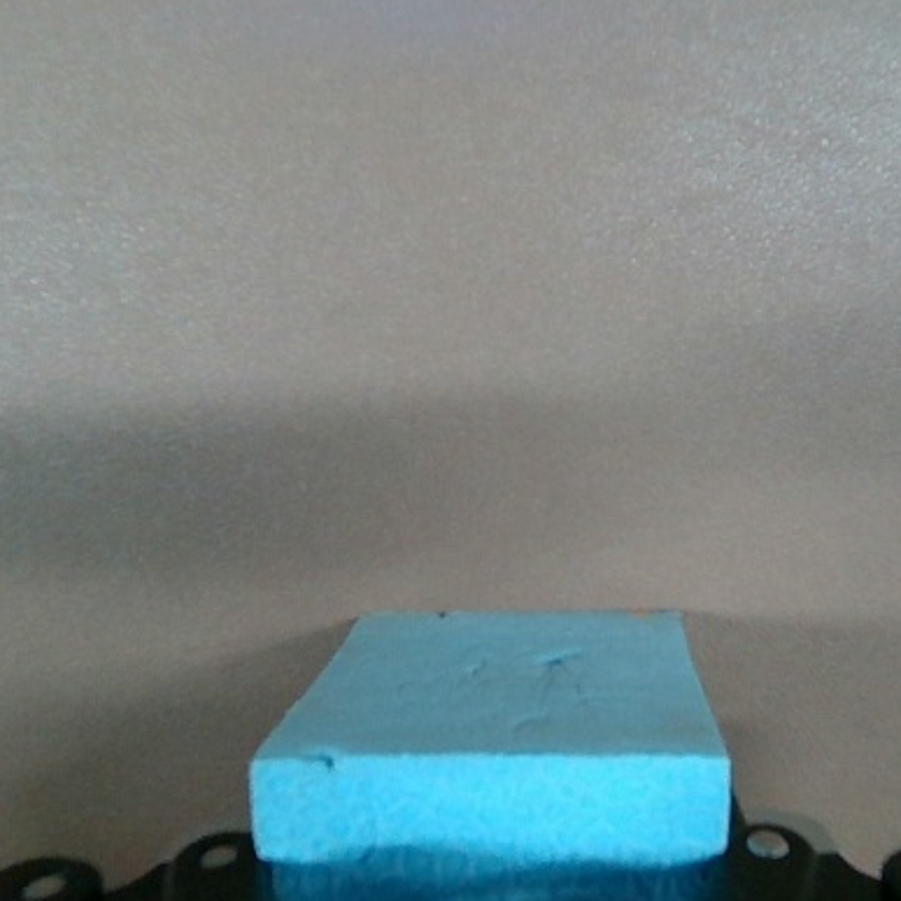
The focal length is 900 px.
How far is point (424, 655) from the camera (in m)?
0.14
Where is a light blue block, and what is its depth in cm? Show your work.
Pixel: (515, 739)
Edge pixels: (266, 740), (720, 740)
Span in the image = 720 − 266 = 454 px
Actual span ≈ 5.7 cm
Distance from the camera = focal length × actual span / span in the image = 900 × 5.7 / 454 = 11.3 cm
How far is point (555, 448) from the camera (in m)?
0.16
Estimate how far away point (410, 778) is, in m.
0.11
